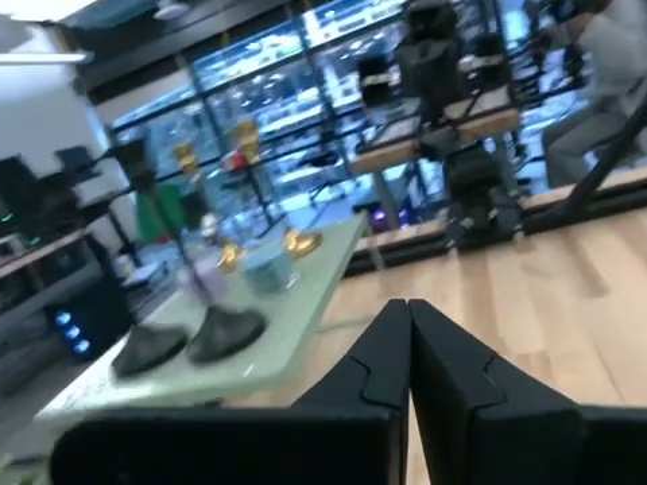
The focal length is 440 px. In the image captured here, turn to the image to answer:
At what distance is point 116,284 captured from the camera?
159.57 inches

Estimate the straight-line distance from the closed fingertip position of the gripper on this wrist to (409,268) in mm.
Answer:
660

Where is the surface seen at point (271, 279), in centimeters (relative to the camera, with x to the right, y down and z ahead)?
(-4.9, 3.6, 42.9)

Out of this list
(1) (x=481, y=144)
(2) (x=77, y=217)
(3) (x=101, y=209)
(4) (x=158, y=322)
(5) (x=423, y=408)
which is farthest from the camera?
(3) (x=101, y=209)

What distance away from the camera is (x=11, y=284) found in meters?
3.686

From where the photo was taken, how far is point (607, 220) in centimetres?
63.4

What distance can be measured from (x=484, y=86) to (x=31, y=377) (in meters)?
4.296

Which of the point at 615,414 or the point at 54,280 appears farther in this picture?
the point at 54,280

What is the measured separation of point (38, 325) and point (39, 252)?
595 millimetres

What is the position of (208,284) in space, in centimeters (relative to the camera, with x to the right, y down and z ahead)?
(-12.1, 4.5, 48.0)

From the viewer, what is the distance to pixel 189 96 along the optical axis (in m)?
4.616

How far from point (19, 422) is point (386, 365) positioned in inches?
147.65

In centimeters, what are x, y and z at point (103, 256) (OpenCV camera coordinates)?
(-211.5, 13.9, 444.7)

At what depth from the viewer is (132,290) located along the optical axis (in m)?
4.761

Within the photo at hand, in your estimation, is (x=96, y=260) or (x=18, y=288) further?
(x=96, y=260)

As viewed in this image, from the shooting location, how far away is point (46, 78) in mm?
4498

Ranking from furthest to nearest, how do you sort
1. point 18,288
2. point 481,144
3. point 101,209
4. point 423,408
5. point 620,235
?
point 101,209, point 18,288, point 481,144, point 620,235, point 423,408

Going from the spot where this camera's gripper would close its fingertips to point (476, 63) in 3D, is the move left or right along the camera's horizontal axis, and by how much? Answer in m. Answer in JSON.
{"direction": "right", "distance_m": 0.167}

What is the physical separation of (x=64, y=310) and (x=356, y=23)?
3464 millimetres

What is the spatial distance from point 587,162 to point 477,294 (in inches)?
75.72

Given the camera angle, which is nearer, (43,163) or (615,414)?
(615,414)

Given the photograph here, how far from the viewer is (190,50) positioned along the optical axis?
4.450m

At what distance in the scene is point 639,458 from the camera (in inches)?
1.30

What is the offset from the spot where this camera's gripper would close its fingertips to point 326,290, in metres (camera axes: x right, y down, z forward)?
(-0.018, 0.023, 0.287)

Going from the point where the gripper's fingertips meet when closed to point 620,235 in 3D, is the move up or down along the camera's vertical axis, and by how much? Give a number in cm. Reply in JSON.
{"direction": "up", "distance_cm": 3.1}

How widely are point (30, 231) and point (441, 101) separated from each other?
4.204 meters

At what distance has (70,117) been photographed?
4630 millimetres
